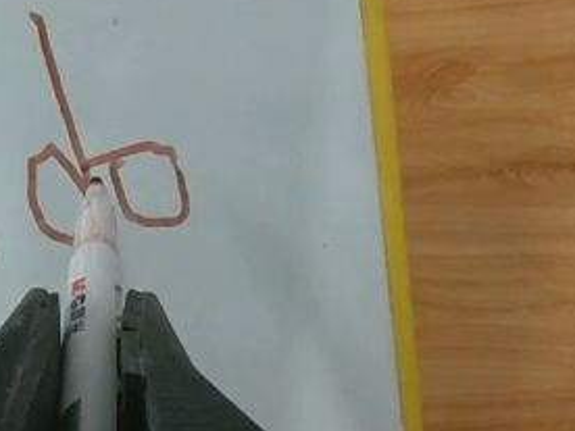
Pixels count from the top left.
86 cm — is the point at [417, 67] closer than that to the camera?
yes

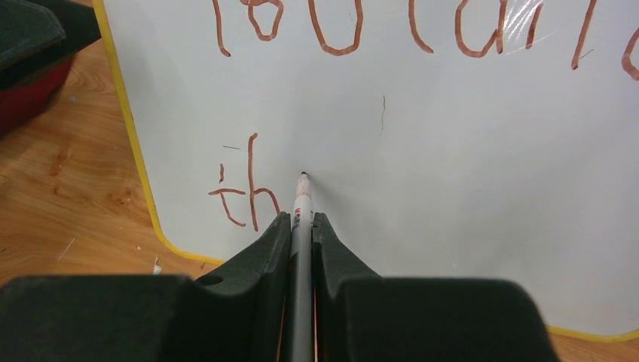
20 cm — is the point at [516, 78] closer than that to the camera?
yes

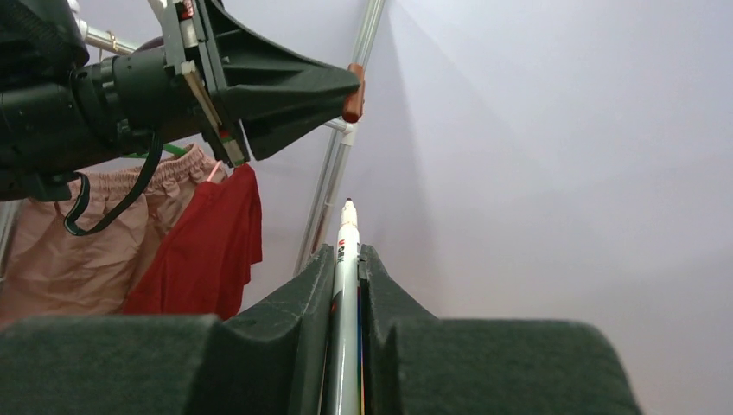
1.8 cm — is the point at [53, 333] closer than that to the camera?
no

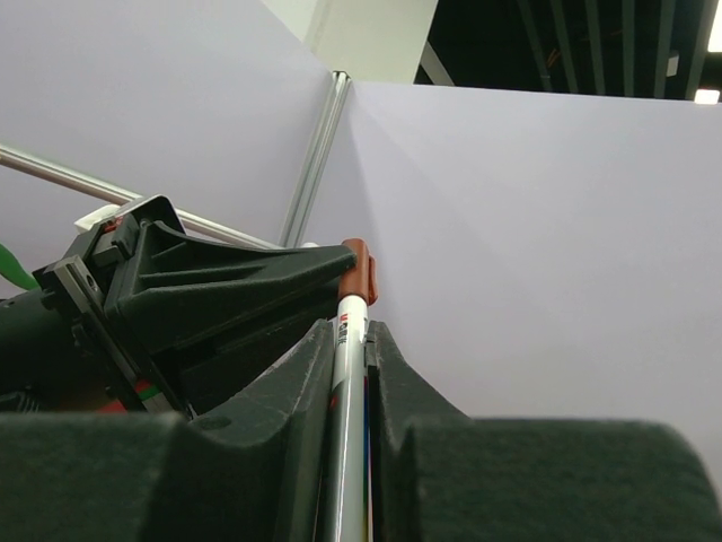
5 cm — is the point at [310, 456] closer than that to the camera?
no

